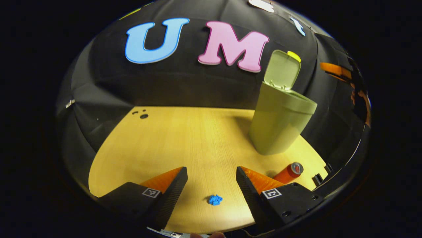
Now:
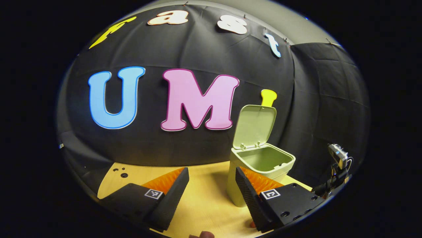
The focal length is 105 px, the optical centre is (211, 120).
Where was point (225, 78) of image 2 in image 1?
[257, 34]
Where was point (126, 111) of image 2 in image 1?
[166, 47]
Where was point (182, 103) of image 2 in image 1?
[220, 44]
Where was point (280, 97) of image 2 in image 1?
[303, 63]
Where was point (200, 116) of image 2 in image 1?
[234, 56]
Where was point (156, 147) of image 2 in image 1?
[188, 82]
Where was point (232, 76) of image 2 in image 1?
[264, 34]
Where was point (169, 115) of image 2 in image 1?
[208, 51]
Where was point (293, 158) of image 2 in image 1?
[315, 104]
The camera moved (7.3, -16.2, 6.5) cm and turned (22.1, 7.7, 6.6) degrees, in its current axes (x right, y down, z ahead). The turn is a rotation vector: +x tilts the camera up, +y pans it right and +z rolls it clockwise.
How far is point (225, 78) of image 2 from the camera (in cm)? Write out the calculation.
Same point in image 1: (257, 34)
Lens distortion: too large to triangulate
Depth by eye ≈ 47.4 cm
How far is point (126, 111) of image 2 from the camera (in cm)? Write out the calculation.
Same point in image 1: (166, 47)
Lens distortion: too large to triangulate
Depth by eye ≈ 34.5 cm
